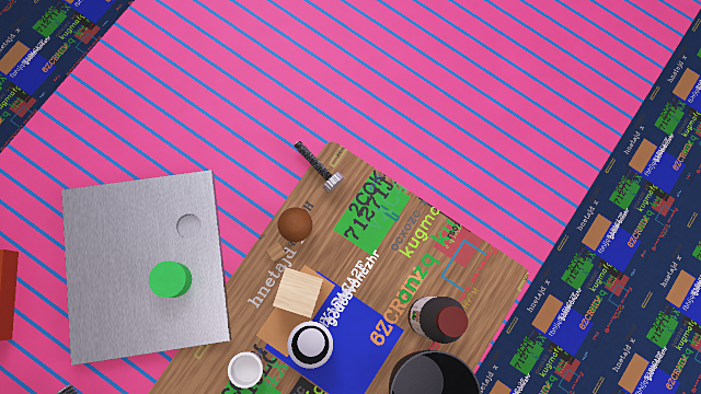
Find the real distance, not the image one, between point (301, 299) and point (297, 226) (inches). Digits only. 3.4
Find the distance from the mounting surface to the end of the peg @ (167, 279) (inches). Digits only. 1.2
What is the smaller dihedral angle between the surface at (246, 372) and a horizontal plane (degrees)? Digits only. 0
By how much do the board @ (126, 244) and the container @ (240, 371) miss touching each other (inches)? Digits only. 0.7
